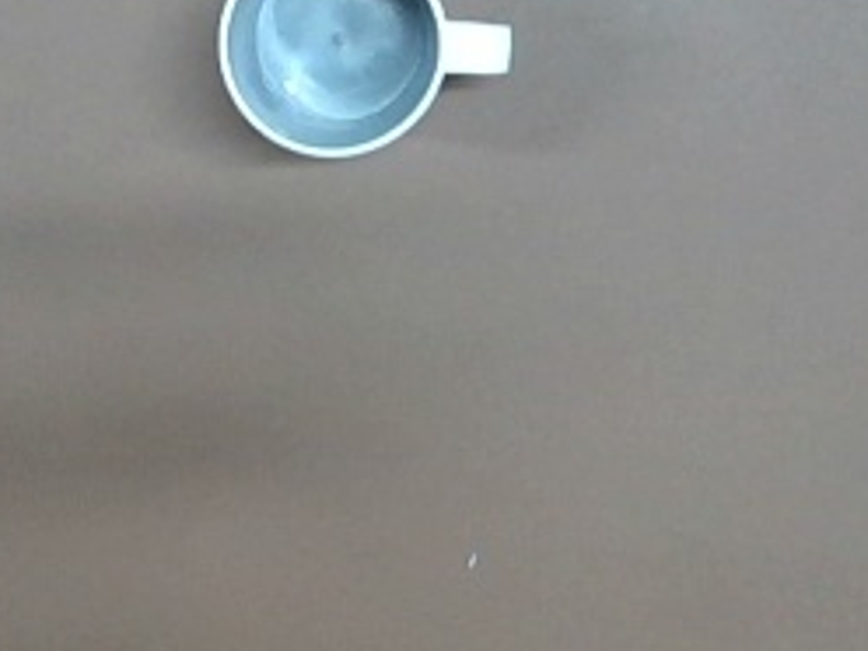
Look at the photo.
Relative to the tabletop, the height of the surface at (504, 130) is 0 centimetres.
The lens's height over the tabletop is 59 centimetres.
